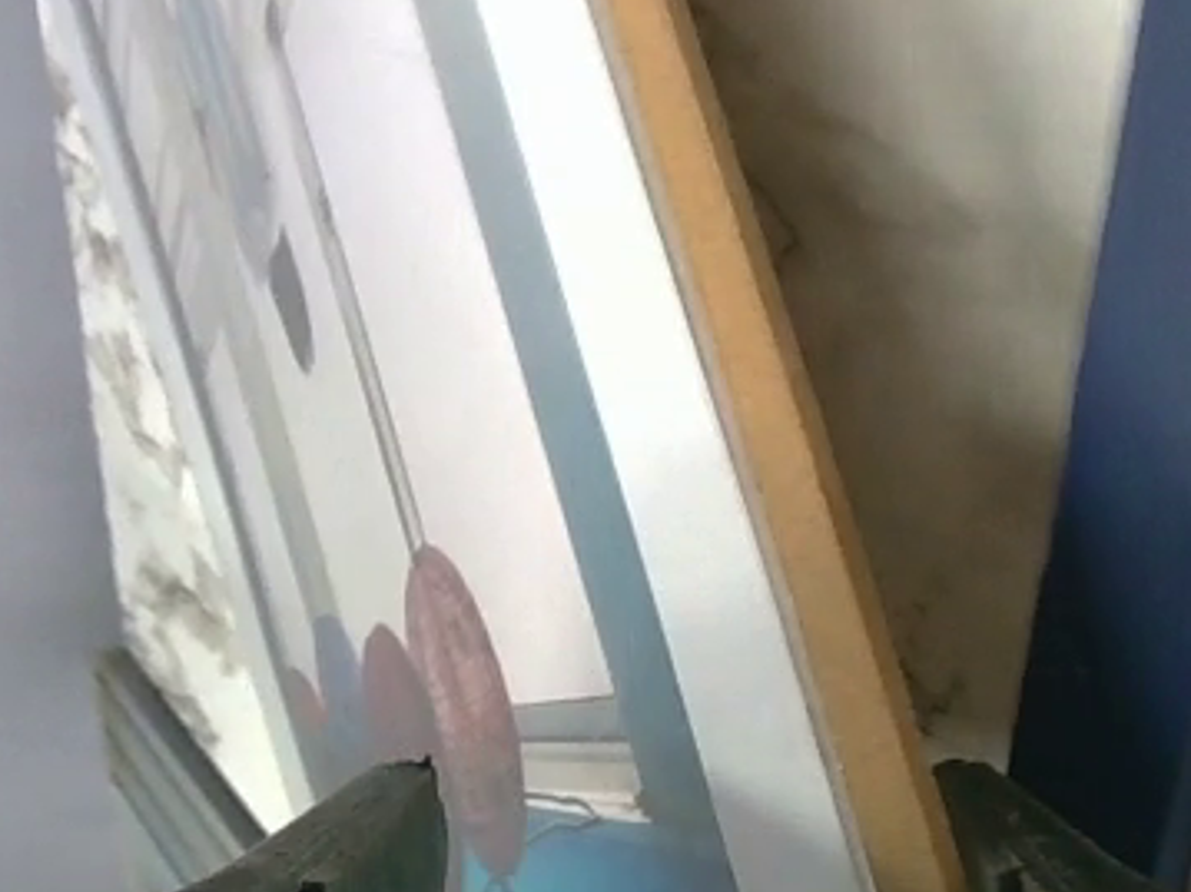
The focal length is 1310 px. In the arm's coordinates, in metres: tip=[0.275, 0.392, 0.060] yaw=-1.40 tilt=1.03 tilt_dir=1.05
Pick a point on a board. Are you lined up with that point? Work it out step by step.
Board: pixel (761, 386)
Spot straight below the gripper: (954, 708)
Error right in the image ≈ 0.013 m, ignoring height (the point only appears left of the landing spot because of the viewpoint)
Error up in the image ≈ 0.047 m
Image right, in the arm's axes = (cos(yaw), sin(yaw)) = (cos(-1.40), sin(-1.40)) = (0.170, -0.985)
Image up, in the arm's axes = (-sin(yaw), cos(yaw)) = (0.985, 0.170)
Move = error right · image right + error up · image up = 0.013 · (0.170, -0.985) + 0.047 · (0.985, 0.170) = (0.049, -0.005) m
Goal = tip + move = (0.275, 0.392) + (0.049, -0.005) = (0.324, 0.387) m
Distance to move = √(0.049² + (-0.005)²) = 0.049 m
Lined up (within 0.02 m)? 0.049 ≥ 0.02, so no
